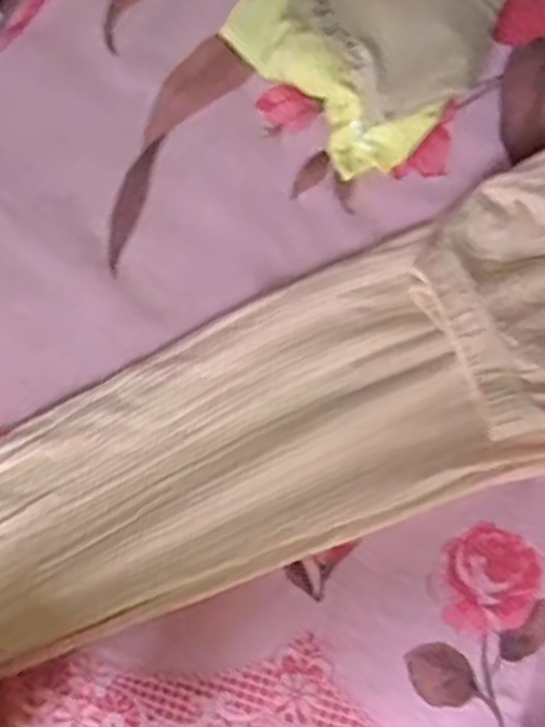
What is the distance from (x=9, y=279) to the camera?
0.67m

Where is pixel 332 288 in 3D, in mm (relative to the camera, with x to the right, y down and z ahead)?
(46, -56, 627)

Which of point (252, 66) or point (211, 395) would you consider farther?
point (252, 66)

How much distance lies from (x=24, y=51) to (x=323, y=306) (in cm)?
34.4

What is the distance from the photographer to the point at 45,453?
0.62 m

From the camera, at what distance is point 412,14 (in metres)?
0.62

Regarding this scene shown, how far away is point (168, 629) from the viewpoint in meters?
0.57

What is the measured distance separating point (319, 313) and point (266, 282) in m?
0.06

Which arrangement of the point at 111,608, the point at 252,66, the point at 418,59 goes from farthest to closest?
the point at 252,66
the point at 418,59
the point at 111,608

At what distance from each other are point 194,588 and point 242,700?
0.08 m

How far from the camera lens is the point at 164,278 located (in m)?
0.66

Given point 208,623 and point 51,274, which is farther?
point 51,274

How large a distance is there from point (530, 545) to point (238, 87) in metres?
0.44

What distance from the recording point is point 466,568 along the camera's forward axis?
0.56m

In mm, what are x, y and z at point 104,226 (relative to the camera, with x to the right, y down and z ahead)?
(-130, -106, 670)

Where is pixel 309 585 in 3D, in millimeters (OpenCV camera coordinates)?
(26, 157, 572)

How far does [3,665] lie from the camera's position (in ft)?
1.77

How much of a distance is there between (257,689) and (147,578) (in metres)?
0.11

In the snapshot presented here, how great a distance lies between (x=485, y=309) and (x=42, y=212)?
1.166 ft

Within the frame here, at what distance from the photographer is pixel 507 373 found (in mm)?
570

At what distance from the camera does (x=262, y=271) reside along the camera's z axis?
65.1 centimetres

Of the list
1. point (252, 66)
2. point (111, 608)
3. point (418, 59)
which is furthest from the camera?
point (252, 66)
